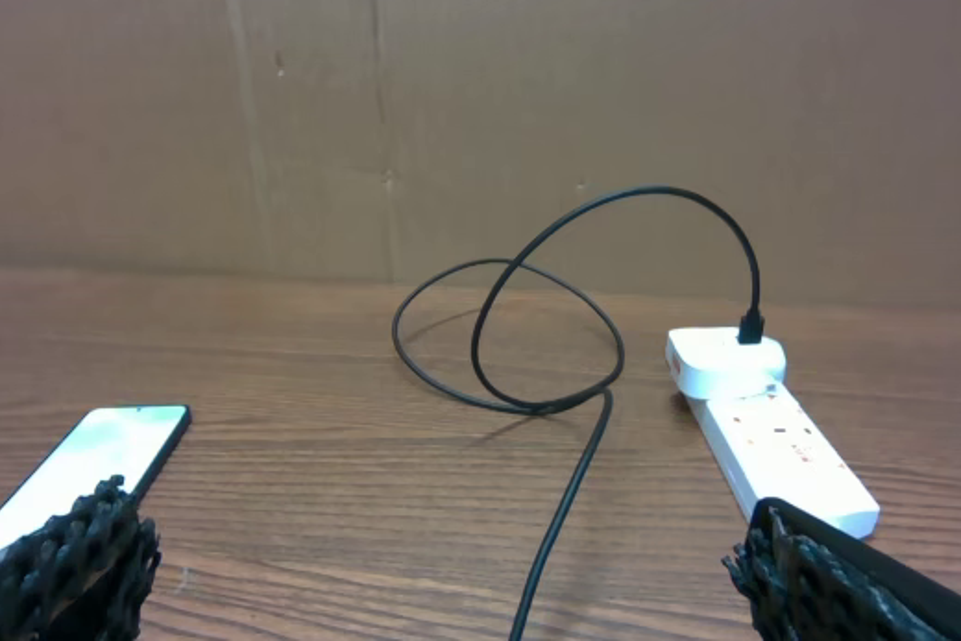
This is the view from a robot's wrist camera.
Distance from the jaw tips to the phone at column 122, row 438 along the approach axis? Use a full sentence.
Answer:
Along the tool axis, the phone at column 122, row 438 sits beyond the tool tip by 0.25 metres.
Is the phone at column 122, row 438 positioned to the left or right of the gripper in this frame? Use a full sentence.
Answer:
Relative to my fingers, the phone at column 122, row 438 is on my left.
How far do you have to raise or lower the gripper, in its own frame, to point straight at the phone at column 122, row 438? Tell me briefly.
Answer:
The gripper should go 0.18 metres down.
